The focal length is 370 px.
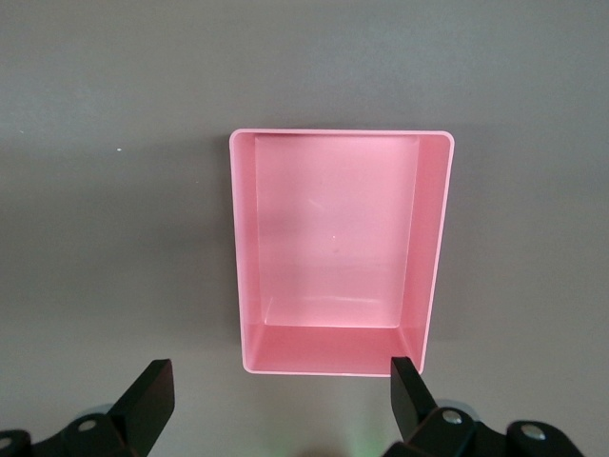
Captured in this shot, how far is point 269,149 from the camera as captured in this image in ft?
1.626

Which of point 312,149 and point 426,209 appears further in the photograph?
point 312,149

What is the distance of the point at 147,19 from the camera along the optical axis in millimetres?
446

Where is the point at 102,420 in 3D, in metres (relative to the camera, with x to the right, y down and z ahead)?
(-0.059, 0.055, 0.106)

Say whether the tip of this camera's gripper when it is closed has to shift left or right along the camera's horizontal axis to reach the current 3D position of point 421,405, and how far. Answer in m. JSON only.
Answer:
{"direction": "right", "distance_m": 0.046}

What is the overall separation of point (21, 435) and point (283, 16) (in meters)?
0.465

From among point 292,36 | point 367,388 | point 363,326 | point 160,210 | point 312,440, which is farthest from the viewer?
point 312,440

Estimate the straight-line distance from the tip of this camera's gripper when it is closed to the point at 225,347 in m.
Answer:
0.477

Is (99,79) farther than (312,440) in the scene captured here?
No

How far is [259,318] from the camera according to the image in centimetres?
57.2

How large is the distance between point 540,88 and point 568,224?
19.5 cm

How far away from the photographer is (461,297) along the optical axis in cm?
56.0

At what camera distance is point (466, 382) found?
2.009ft

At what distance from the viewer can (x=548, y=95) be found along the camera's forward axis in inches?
18.09

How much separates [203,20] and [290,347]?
0.451 metres

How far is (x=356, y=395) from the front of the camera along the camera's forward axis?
2.063 ft

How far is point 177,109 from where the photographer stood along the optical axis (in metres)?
0.480

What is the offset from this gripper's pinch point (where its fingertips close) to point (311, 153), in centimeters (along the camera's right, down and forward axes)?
(1.7, -16.2, 33.1)

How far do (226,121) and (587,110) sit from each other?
0.463 m

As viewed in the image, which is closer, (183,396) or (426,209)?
(426,209)

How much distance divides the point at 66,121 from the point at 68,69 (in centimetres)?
6.7

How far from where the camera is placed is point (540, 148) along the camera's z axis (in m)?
0.481

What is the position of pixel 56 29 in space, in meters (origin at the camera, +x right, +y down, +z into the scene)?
(-0.310, -0.249, 0.452)

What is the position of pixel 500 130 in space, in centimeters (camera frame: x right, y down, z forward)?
(25.3, -12.9, 47.5)

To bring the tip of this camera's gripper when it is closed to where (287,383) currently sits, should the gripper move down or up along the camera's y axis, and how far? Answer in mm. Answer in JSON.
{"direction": "down", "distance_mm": 201}

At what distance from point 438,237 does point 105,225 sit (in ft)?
1.519

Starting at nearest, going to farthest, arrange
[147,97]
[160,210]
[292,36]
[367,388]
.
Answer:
[292,36], [147,97], [160,210], [367,388]
